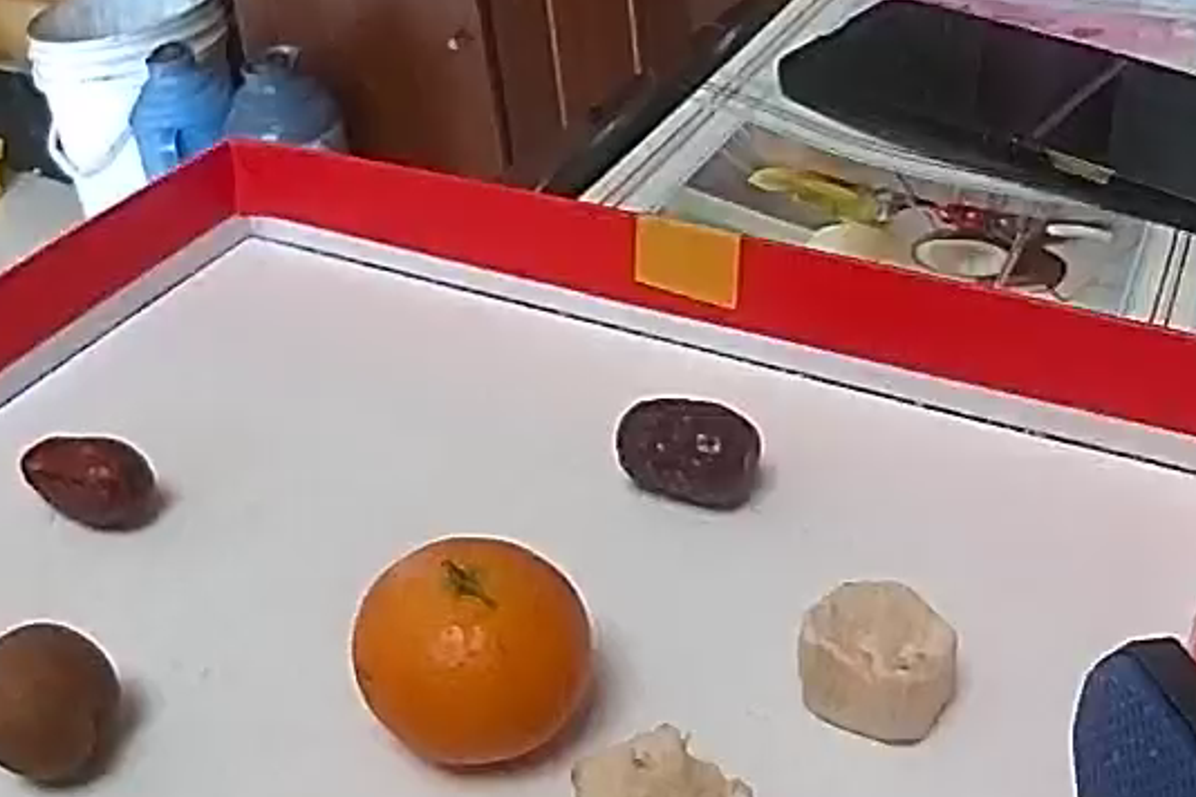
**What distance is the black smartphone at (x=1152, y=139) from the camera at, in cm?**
The depth is 35.3 cm.

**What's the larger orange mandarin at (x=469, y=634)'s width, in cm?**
3.5 cm wide.

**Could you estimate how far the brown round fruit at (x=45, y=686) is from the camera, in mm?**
Looks like 200 mm.

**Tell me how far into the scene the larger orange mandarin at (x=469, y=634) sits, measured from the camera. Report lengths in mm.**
It's roughly 188 mm from the lens.

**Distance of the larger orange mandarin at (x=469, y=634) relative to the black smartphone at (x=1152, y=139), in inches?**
Around 10.4 in, point to point.

